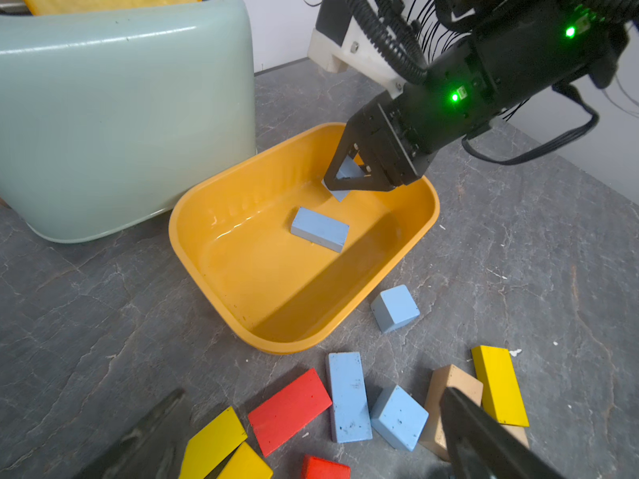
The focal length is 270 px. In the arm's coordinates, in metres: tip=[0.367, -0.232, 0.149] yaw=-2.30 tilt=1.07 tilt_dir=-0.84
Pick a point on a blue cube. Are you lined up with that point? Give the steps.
Blue cube: pixel (398, 416)
Spot straight below the gripper: (283, 414)
Error right in the picture ≈ 0.085 m
Error up in the picture ≈ -0.002 m
Picture right, in the arm's axes = (cos(yaw), sin(yaw)) = (cos(-2.30), sin(-2.30)) = (-0.666, -0.746)
Picture up, in the arm's axes = (-sin(yaw), cos(yaw)) = (0.746, -0.666)
Move = error right × picture right + error up × picture up = 0.085 × (-0.666, -0.746) + (-0.002) × (0.746, -0.666) = (-0.058, -0.062) m
New position = tip + move = (0.367, -0.232) + (-0.058, -0.062) = (0.309, -0.294) m
Length of the move = √((-0.058)² + (-0.062)²) = 0.085 m
Lined up (within 0.02 m)? 0.085 ≥ 0.02, so no
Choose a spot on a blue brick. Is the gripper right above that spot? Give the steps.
Blue brick: pixel (348, 395)
Spot straight below the gripper: (283, 414)
Error right in the picture ≈ 0.052 m
Error up in the picture ≈ 0.013 m
Picture right, in the arm's axes = (cos(yaw), sin(yaw)) = (cos(-2.30), sin(-2.30)) = (-0.666, -0.746)
Picture up, in the arm's axes = (-sin(yaw), cos(yaw)) = (0.746, -0.666)
Move = error right × picture right + error up × picture up = 0.052 × (-0.666, -0.746) + 0.013 × (0.746, -0.666) = (-0.025, -0.047) m
New position = tip + move = (0.367, -0.232) + (-0.025, -0.047) = (0.342, -0.279) m
Length of the move = √((-0.025)² + (-0.047)²) = 0.053 m
Lined up (within 0.02 m)? 0.053 ≥ 0.02, so no
